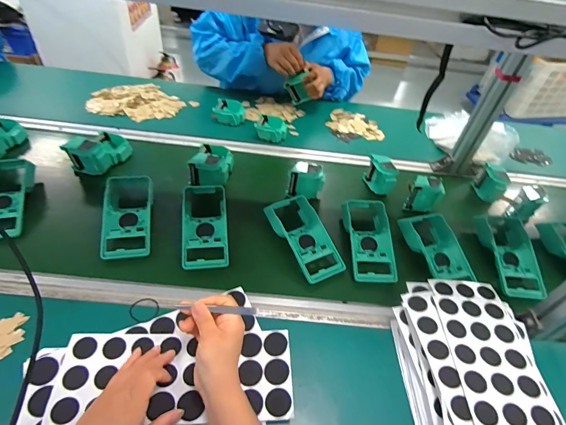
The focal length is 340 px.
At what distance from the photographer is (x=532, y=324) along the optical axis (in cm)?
57.1

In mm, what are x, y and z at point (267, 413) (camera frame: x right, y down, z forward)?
(-20, 260, 444)

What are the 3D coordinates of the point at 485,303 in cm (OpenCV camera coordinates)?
(33.0, 14.8, 55.9)

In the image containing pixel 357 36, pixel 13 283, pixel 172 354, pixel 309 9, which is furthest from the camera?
pixel 357 36

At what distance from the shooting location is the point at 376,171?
0.82 m

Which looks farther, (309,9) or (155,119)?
(155,119)

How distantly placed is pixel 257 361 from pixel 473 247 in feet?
1.75

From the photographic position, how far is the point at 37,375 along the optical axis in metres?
0.44

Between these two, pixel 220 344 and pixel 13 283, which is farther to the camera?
pixel 13 283

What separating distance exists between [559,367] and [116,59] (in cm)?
236.5

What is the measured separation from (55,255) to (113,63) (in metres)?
1.85

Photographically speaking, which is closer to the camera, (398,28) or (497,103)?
(398,28)

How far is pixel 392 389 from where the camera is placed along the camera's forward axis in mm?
532

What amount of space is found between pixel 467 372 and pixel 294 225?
1.257 ft

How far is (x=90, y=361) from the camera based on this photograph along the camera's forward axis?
0.46m

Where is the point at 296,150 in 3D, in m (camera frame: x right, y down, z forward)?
(0.037, -0.162, 0.900)

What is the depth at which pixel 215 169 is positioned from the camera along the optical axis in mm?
717

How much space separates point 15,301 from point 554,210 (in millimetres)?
1270

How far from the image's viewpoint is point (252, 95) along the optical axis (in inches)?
43.95

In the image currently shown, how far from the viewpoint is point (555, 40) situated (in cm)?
28.4

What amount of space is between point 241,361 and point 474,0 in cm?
48.1

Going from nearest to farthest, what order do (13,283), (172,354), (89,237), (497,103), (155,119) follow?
1. (172,354)
2. (13,283)
3. (89,237)
4. (497,103)
5. (155,119)

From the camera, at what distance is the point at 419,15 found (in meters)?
0.28
